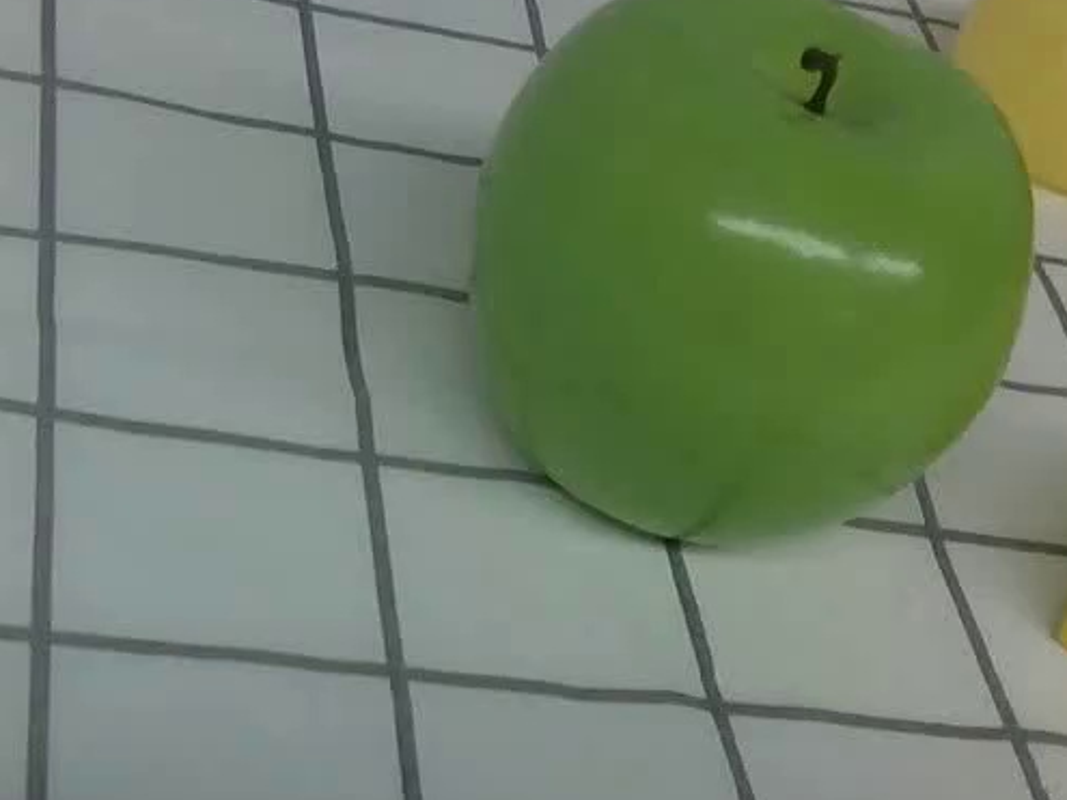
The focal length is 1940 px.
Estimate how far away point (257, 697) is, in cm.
24.9
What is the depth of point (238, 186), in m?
0.32
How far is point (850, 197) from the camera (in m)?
0.25
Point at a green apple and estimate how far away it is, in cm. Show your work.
Position in the image: (755, 212)
Edge pixels: (616, 515), (864, 20)
Span in pixels = √((864 − 616)² + (515 − 20)²) = 554 px
Real span ≈ 7.7 cm
Distance = focal length × real span ÷ span in pixels = 1940 × 7.7 ÷ 554 = 27.0 cm
